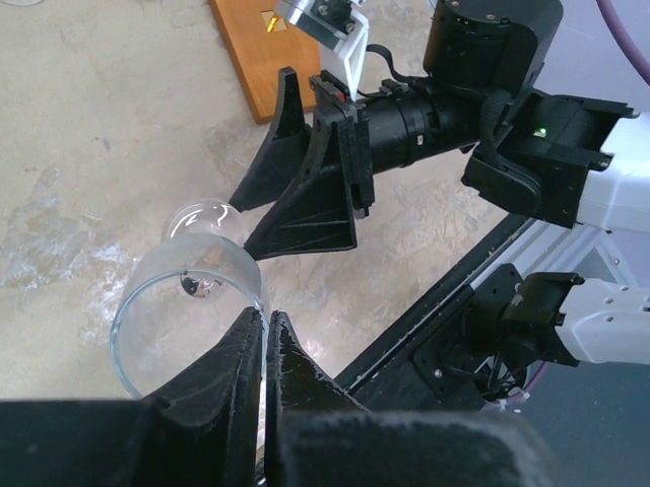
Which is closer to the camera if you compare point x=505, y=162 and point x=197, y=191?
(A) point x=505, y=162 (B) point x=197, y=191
(A)
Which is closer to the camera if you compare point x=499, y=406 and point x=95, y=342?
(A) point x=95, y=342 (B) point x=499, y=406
(A)
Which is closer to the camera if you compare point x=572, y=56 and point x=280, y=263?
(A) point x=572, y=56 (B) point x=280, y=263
(B)
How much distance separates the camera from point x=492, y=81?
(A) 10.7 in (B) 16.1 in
(A)
